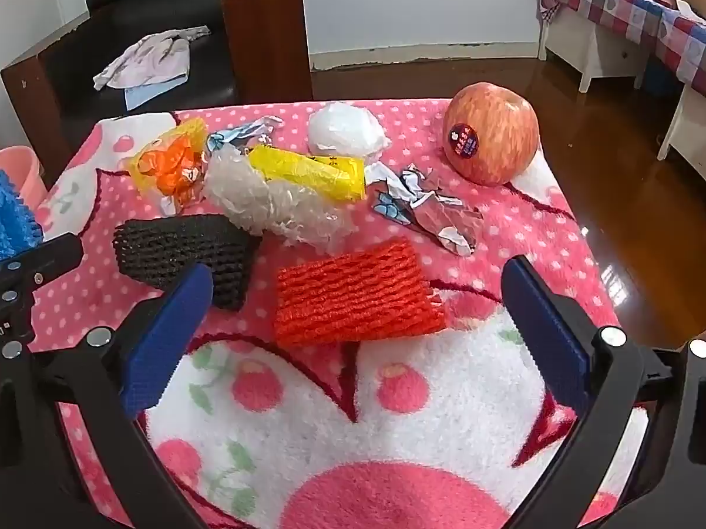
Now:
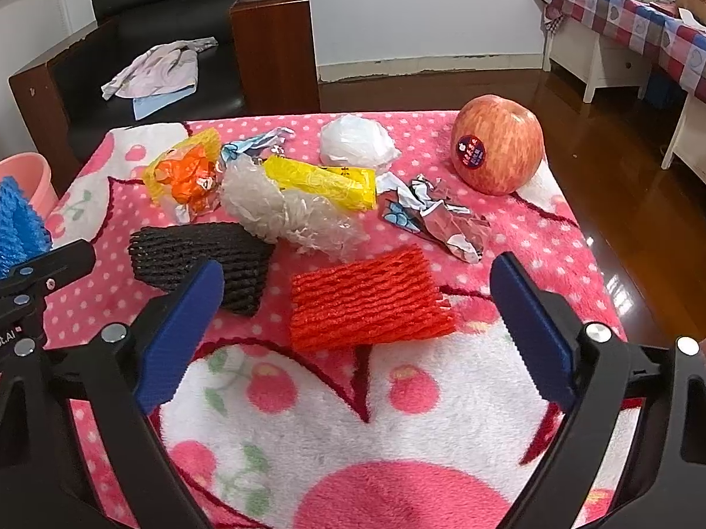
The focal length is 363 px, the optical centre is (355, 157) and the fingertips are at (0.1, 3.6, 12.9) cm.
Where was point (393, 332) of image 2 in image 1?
[382, 329]
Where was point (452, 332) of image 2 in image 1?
[443, 328]
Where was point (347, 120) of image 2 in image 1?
[336, 108]
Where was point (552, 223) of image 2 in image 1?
[548, 215]
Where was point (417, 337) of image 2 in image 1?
[407, 334]
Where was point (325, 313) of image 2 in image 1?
[311, 308]
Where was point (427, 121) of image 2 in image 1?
[419, 109]
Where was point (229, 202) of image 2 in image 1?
[212, 194]
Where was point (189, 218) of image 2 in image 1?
[175, 209]
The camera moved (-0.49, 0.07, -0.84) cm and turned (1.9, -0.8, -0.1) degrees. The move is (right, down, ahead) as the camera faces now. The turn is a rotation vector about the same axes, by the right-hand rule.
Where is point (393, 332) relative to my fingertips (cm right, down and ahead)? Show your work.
Match in image 1: (382, 329)
Lens distortion: too large to triangulate
Depth ≈ 18.1 cm
Right of the camera ≈ 2.1 cm
Down from the camera ≈ 9.5 cm
Offset = (right, down, depth) - fingertips = (2.1, 9.5, 18.1) - (0.1, 3.6, 12.9) = (2.0, 5.9, 5.2) cm
Between the fingers? no
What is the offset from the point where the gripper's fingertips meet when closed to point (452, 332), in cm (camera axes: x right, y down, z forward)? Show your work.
Match in image 1: (443, 328)
Lens distortion: too large to triangulate
Depth ≈ 18.6 cm
Right of the camera ≈ 5.6 cm
Down from the camera ≈ 10.0 cm
Offset = (right, down, depth) - fingertips = (5.6, 10.0, 18.6) - (0.1, 3.6, 12.9) = (5.5, 6.4, 5.7) cm
Between the fingers? no
